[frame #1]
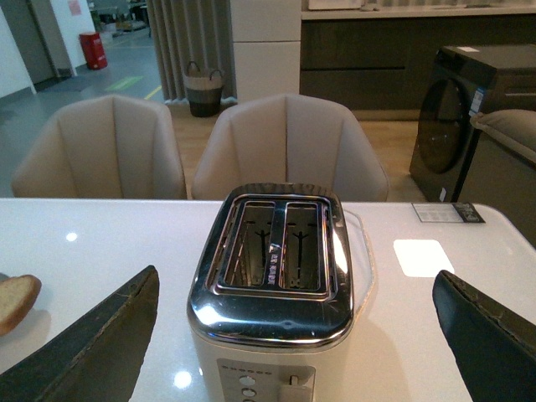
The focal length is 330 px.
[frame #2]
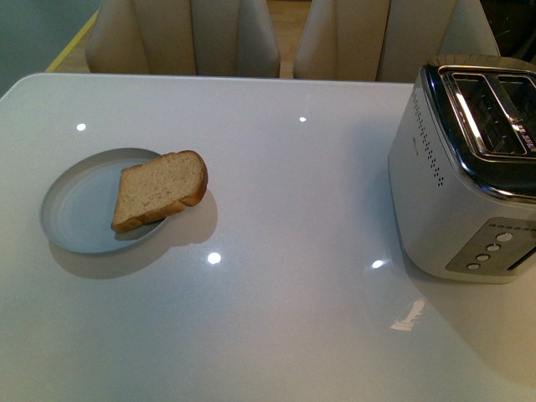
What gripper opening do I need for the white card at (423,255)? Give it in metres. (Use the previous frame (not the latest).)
Approximately 0.093 m.
